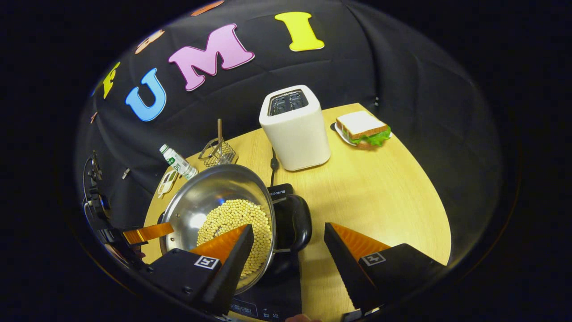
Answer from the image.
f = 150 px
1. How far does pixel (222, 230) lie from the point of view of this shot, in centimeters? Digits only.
23.8
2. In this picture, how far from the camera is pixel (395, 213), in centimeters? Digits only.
18.6
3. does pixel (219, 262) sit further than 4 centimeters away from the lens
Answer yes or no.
yes
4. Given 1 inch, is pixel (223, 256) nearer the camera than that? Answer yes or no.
no
